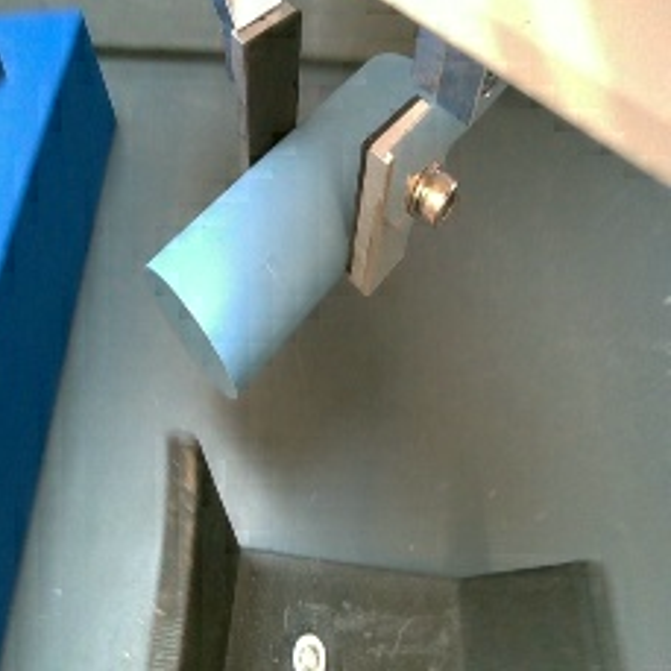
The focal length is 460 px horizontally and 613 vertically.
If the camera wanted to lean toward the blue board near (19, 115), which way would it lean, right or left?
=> left
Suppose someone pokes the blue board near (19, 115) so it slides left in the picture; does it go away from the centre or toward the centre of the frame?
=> away from the centre
